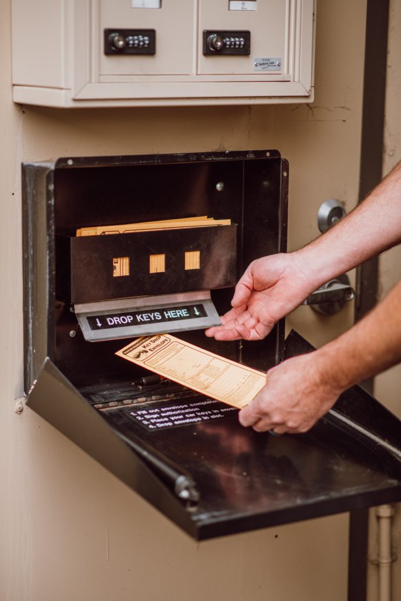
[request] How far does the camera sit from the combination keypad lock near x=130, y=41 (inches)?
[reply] 77.8 in.
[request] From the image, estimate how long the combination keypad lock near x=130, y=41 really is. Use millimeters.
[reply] 83 mm.
